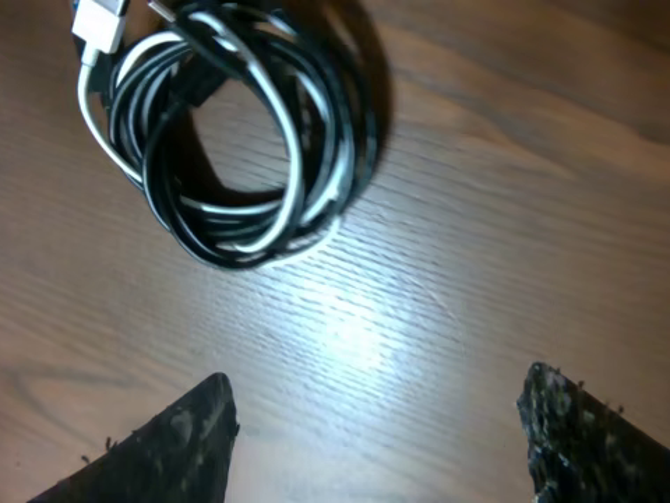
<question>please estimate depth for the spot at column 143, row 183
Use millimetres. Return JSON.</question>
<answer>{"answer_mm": 188}</answer>
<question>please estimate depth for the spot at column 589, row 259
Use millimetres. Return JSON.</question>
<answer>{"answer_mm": 169}</answer>
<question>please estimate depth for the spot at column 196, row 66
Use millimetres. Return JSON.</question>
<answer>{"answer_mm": 167}</answer>
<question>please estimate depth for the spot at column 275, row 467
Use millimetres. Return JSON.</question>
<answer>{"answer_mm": 266}</answer>
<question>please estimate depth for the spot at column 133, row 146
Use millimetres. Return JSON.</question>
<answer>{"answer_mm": 183}</answer>
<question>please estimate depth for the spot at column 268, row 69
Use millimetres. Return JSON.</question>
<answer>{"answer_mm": 146}</answer>
